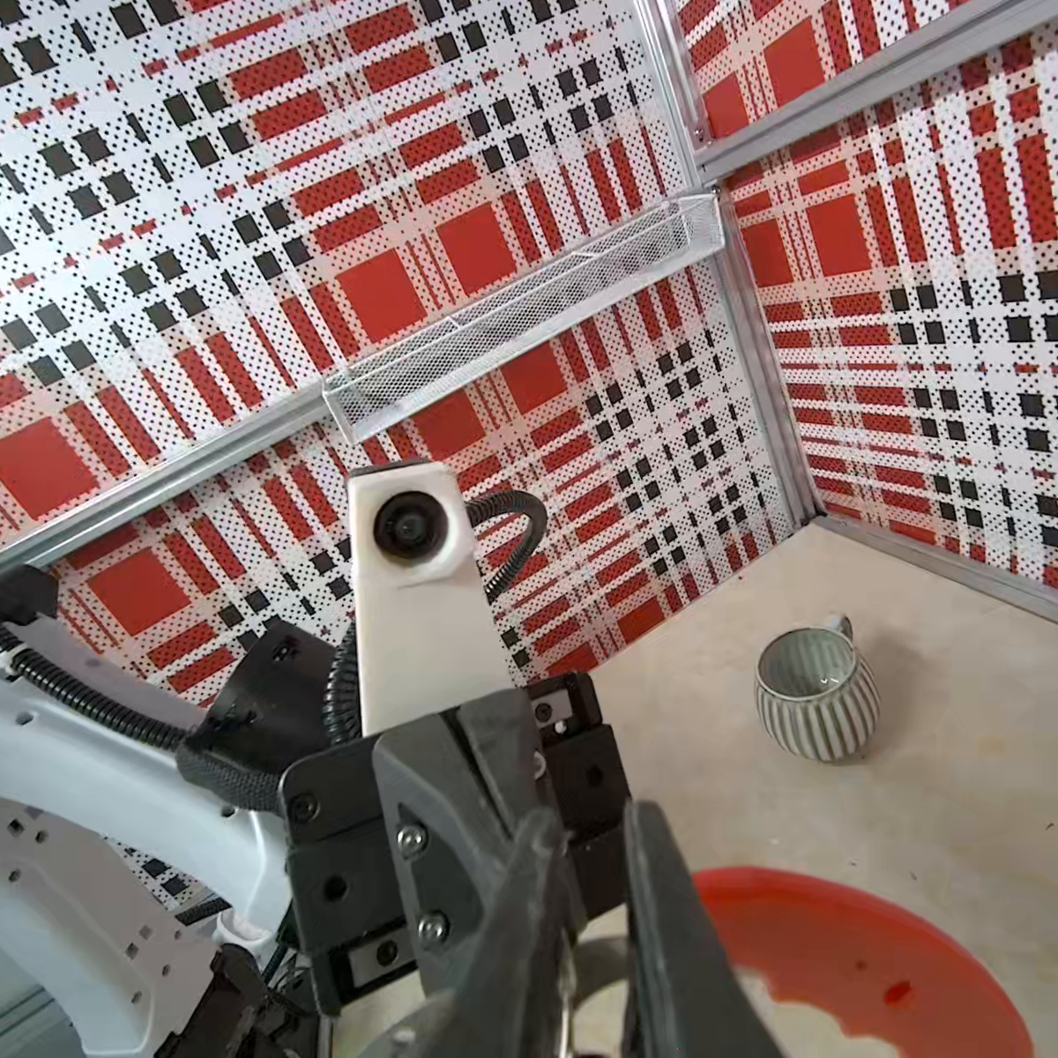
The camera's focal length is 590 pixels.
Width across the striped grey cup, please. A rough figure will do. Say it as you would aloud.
Ninety-seven millimetres
